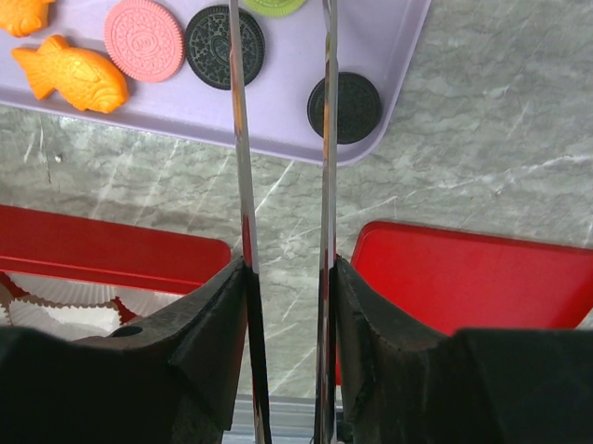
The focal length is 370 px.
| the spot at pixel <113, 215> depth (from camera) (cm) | 28.2 |
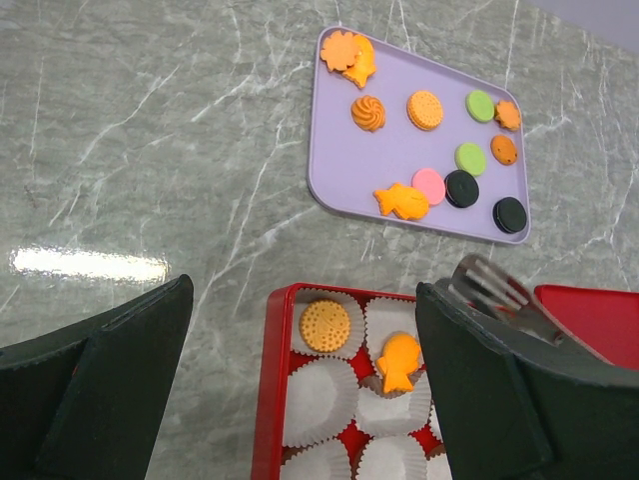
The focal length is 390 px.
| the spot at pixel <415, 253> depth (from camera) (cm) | 43.5 |
